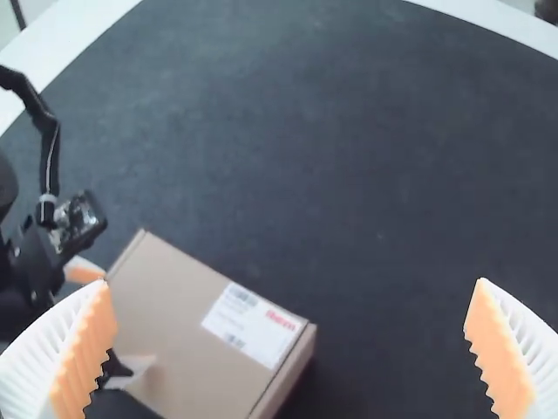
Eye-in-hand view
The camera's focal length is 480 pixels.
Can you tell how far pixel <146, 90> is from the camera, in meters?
I'd estimate 0.653 meters.
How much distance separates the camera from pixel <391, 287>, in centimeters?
Roughly 48.1 centimeters from the viewpoint.
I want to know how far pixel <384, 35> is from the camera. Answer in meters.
0.725 meters from the camera.
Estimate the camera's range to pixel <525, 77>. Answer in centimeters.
Maybe 68.1 centimeters.
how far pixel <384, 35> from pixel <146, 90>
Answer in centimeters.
Somewhere around 39.1 centimeters.
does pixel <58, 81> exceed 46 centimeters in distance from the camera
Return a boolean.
True
